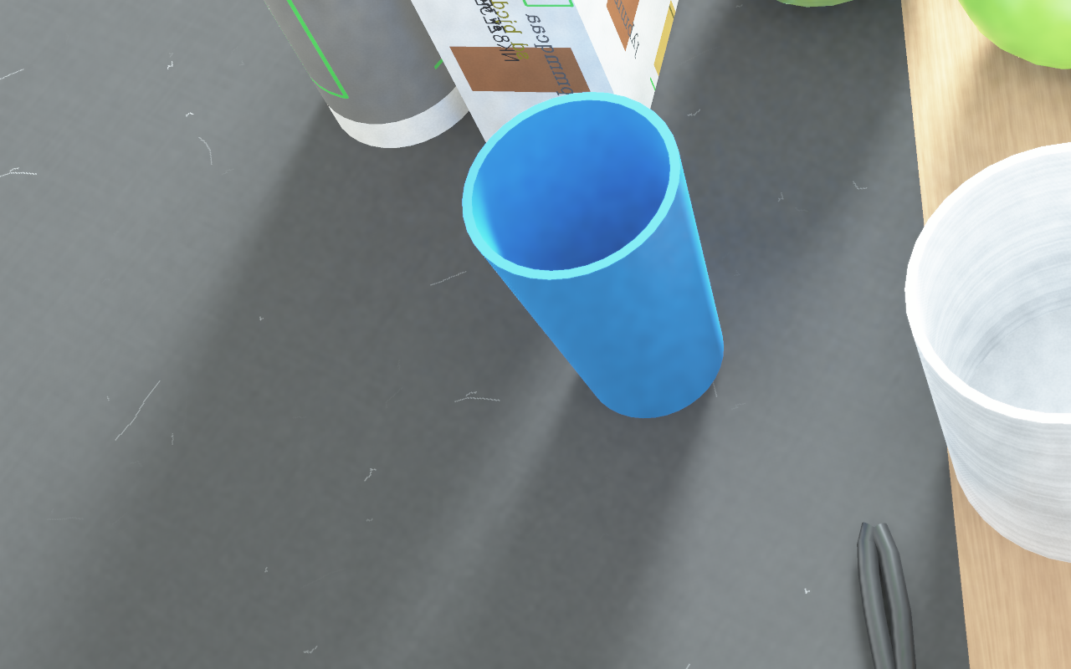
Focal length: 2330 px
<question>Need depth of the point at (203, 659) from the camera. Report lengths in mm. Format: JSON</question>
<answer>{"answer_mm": 760}</answer>
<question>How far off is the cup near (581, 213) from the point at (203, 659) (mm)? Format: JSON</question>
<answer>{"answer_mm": 191}</answer>
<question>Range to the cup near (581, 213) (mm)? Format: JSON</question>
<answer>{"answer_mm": 742}</answer>
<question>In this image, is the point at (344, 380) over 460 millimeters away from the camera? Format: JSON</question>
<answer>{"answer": true}</answer>
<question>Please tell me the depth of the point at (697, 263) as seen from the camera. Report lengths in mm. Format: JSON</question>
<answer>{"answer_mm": 712}</answer>
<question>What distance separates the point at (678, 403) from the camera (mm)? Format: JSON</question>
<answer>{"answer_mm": 753}</answer>
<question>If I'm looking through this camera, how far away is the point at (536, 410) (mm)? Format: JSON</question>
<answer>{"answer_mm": 773}</answer>
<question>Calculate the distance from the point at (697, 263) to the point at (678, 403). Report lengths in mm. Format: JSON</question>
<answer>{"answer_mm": 60}</answer>
